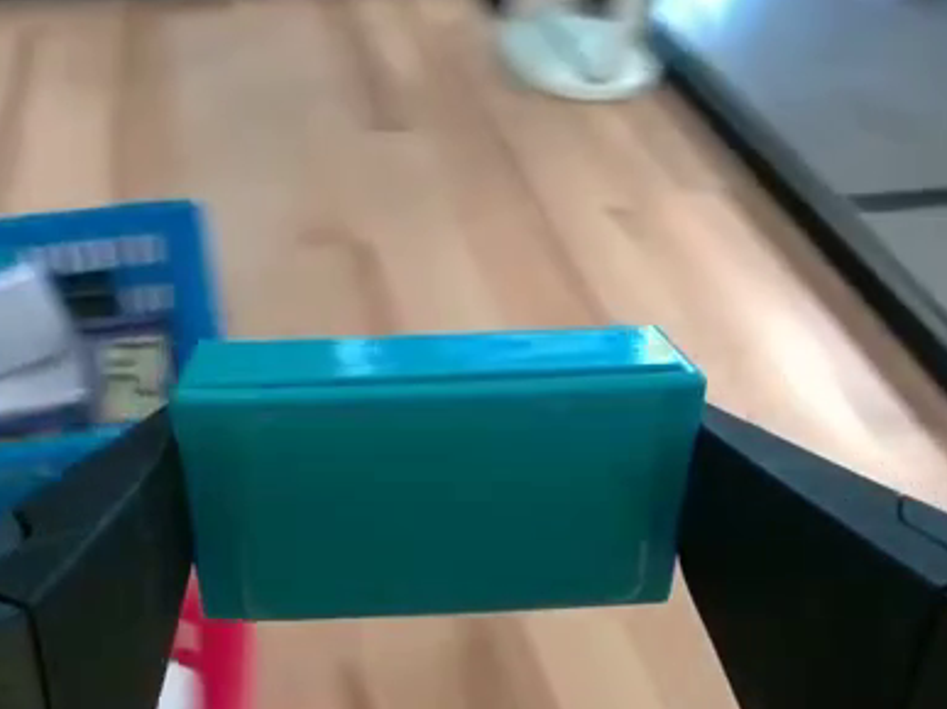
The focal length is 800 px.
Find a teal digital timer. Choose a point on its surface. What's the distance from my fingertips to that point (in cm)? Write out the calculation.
Where the fingertips would meet: at (447, 443), depth ≈ 10.9 cm
Teal digital timer: at (436, 475), depth ≈ 9.7 cm
Forward = object depth - fingertip depth = 9.7 - 10.9 = -1.2 cm
Right of the fingertips ≈ -0.2 cm
Down from the fingertips ≈ 0.2 cm
Total distance = sqrt(forward^2 + right^2 + down^2) = sqrt((-1.2)^2 + (-0.2)^2 + 0.2^2) = 1.2 cm
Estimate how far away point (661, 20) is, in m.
0.55
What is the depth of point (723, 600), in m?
0.09
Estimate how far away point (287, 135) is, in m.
0.46
